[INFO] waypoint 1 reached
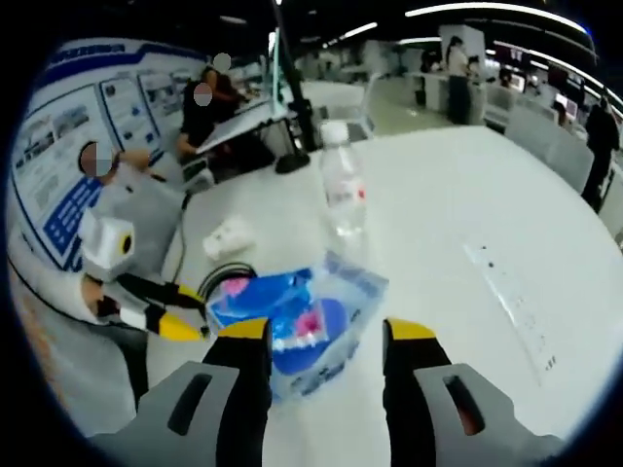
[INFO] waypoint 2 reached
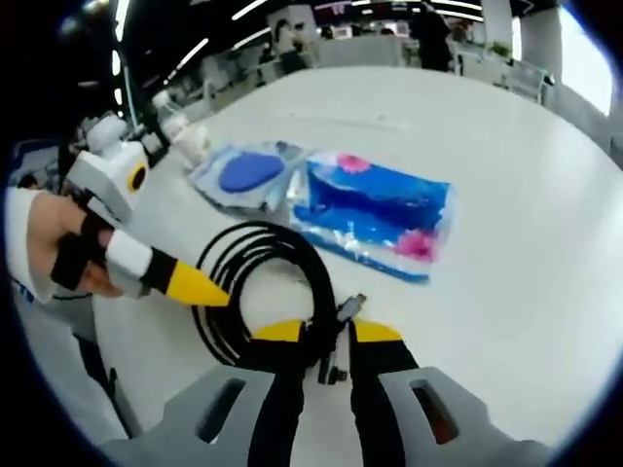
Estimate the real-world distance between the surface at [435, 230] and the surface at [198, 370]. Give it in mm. 225 mm.
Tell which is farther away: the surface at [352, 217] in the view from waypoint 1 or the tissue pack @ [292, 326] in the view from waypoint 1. The surface at [352, 217] in the view from waypoint 1.
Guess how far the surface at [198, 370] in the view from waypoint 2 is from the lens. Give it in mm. 118 mm.
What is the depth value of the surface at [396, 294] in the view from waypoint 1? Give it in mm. 242 mm.
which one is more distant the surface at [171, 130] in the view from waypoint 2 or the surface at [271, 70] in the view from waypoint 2 The surface at [271, 70] in the view from waypoint 2.
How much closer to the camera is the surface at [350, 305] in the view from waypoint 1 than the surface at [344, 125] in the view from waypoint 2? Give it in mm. 61 mm.
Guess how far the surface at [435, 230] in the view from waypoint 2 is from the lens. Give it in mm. 143 mm.
